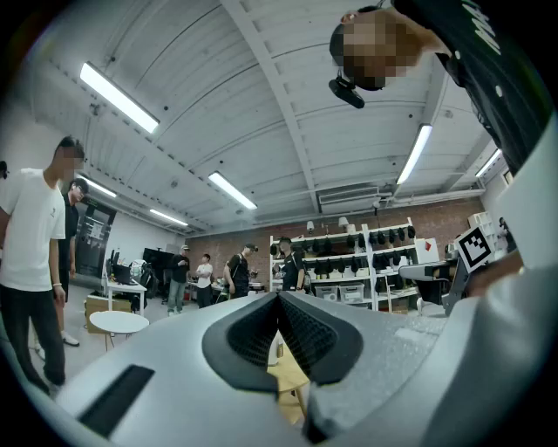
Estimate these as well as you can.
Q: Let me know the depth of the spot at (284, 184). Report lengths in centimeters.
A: 268.8 centimeters.
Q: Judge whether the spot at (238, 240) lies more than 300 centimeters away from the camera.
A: Yes.
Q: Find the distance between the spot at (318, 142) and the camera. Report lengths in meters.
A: 1.743 meters.
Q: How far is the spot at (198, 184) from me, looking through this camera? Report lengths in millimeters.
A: 2378 millimeters.
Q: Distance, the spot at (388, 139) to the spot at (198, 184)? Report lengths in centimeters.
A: 349.0 centimeters.
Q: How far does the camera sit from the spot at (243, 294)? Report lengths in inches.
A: 81.0 inches.
